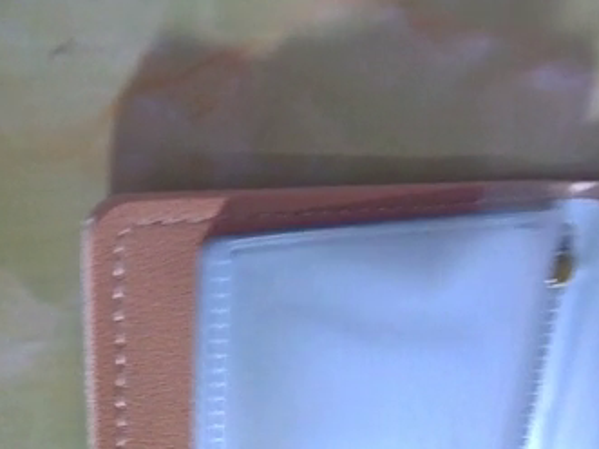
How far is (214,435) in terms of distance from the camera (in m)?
0.096

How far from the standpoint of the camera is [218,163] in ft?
0.308

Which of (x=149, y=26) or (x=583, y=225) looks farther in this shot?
(x=583, y=225)

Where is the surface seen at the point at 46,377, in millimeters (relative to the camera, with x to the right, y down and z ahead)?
(-32, 19, 91)

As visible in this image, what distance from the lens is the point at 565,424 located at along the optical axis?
0.125m

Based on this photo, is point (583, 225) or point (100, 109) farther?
point (583, 225)

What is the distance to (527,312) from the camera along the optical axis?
4.36 inches

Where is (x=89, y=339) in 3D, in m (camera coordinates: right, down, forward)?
(-0.026, 0.015, 0.092)

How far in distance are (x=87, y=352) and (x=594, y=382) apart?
3.47 inches

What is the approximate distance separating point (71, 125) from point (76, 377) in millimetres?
32

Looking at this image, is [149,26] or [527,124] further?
[527,124]

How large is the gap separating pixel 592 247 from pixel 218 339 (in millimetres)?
66

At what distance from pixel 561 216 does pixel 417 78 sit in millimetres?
33

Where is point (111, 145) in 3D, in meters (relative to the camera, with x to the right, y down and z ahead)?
(-0.022, -0.009, 0.087)

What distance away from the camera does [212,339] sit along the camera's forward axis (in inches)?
3.60

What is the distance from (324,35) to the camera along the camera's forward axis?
9.5 centimetres

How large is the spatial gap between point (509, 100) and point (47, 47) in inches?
2.67

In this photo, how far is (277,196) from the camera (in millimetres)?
95

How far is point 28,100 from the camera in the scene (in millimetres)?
82

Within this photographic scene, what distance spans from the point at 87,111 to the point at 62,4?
11 millimetres

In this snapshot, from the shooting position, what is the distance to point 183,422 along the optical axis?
0.321 ft
